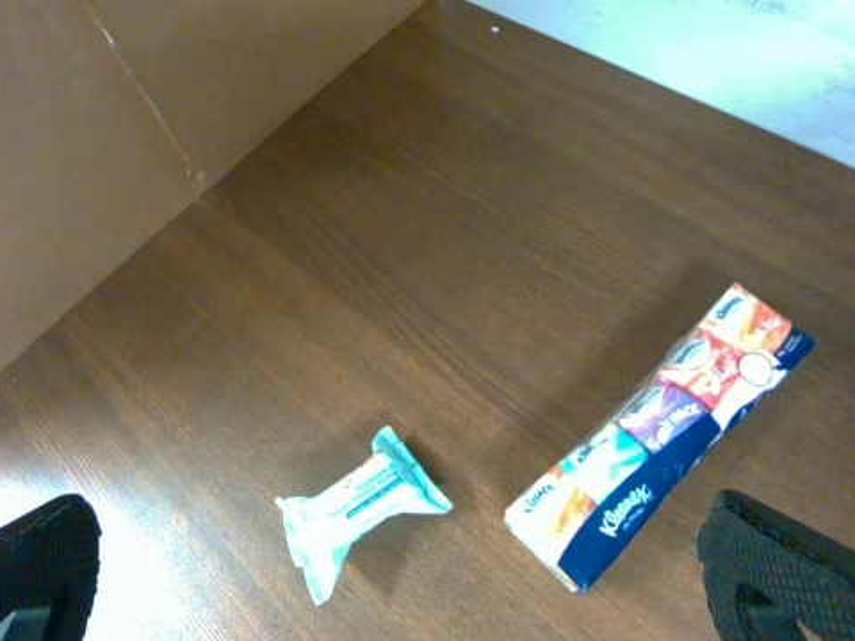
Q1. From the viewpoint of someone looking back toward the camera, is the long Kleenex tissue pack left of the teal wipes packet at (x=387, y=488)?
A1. yes

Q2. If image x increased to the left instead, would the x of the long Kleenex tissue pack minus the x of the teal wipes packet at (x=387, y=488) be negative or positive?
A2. negative

